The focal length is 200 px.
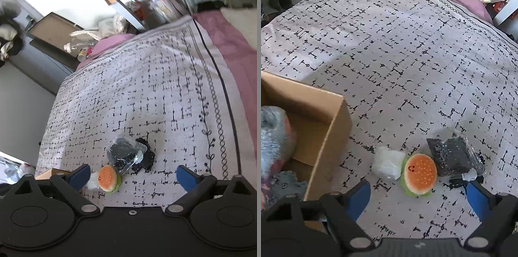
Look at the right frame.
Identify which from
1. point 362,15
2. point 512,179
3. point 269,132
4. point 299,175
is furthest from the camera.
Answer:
point 362,15

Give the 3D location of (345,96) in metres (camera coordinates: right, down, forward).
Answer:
(-0.076, -0.054, 0.334)

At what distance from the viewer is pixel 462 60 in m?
0.416

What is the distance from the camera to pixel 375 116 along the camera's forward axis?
0.321 metres

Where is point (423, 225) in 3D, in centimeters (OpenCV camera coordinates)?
(4.6, 13.7, 25.9)

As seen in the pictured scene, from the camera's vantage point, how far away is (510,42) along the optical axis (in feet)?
1.637

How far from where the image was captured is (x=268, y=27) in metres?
0.362

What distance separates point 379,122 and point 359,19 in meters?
0.278

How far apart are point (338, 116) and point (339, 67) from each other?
0.174 metres

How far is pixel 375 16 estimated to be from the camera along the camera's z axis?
17.23 inches

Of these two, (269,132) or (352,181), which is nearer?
(269,132)

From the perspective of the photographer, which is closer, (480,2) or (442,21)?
(442,21)

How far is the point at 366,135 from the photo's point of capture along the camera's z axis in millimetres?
307

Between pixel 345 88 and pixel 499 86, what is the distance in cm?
32.9

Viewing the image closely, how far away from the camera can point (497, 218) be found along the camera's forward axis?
0.067m

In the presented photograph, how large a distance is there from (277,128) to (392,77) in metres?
0.218

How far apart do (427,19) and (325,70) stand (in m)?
0.301

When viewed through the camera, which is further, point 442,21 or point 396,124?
point 442,21

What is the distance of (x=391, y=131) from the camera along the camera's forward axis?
31.3cm

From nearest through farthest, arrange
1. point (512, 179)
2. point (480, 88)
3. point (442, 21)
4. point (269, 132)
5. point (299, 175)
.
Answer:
point (269, 132) < point (299, 175) < point (512, 179) < point (480, 88) < point (442, 21)

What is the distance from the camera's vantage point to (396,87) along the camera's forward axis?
0.349 meters

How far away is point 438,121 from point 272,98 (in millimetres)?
276

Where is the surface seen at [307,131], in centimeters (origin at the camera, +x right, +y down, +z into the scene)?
(-12.5, 0.4, 28.9)
